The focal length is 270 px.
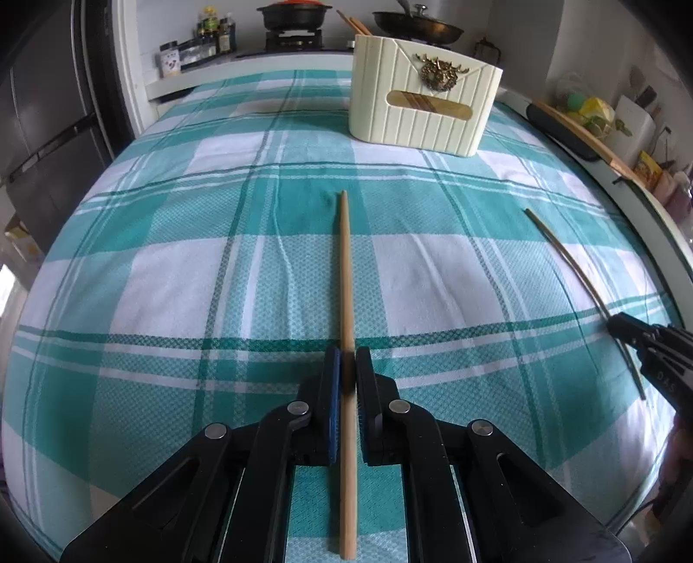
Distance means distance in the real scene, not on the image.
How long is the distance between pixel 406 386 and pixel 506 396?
6.0 cm

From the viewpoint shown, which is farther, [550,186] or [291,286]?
[550,186]

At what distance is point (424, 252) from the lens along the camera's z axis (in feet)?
0.57

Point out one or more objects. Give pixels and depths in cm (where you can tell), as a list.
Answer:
- plaid cloth [216,269]: 15.6 cm
- frying pan [418,26]
- black pot [294,15]
- cream ribbed utensil holder [422,106]: 22.7 cm
- wooden chopstick [345,277]: 15.5 cm

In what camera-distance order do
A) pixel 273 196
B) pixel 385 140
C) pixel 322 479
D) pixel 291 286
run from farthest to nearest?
pixel 385 140 → pixel 273 196 → pixel 291 286 → pixel 322 479

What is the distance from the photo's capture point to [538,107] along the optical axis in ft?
1.42

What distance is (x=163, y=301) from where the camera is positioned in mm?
139

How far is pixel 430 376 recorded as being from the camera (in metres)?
0.13

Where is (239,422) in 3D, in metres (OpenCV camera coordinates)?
(-0.049, 0.063, 0.107)

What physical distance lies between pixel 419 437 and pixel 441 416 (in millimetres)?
64

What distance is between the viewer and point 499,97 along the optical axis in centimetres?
54.5

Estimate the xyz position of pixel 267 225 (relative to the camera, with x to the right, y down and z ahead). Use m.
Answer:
(-0.055, -0.044, 0.181)

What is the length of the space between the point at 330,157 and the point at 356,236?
11.3 centimetres

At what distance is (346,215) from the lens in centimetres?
18.6

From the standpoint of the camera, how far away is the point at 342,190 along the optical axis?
0.21 metres

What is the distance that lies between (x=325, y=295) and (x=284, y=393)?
59 millimetres

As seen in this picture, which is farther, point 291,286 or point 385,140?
point 385,140

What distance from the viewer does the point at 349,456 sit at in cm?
10.0
